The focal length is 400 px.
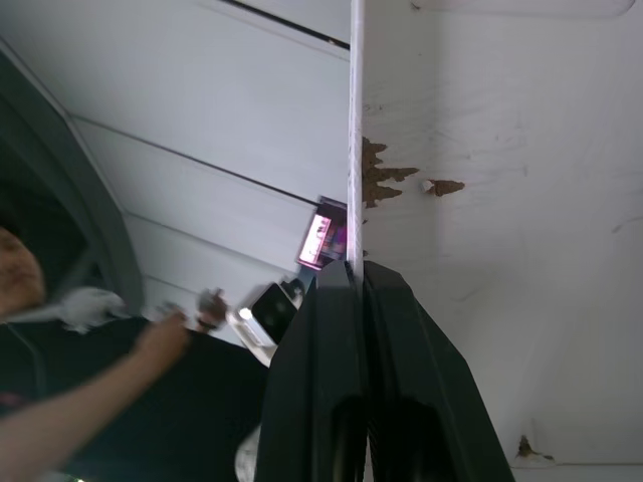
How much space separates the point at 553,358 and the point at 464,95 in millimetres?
88

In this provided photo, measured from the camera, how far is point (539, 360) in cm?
12.0

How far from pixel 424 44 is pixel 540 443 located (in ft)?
0.438

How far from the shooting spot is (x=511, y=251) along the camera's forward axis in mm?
121

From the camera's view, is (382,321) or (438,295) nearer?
(382,321)

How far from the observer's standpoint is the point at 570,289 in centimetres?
12.1

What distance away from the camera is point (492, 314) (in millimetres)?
119

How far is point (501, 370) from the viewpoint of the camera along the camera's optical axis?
120 millimetres

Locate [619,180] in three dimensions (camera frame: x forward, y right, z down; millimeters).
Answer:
(130, 100, -20)

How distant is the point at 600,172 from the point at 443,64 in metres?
0.063

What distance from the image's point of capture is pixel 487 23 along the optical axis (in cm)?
13.6

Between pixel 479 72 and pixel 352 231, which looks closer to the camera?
pixel 352 231

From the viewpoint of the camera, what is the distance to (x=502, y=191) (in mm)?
124

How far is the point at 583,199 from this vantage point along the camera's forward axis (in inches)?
4.96

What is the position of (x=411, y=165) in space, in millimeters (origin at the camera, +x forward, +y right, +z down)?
(126, 30, -24)

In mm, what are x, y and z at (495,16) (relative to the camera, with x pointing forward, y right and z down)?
(136, 62, -78)

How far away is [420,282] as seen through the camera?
12.0 centimetres

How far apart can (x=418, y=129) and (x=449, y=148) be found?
1.2 centimetres

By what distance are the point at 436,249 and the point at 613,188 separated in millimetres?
65

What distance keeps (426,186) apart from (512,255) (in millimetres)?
34
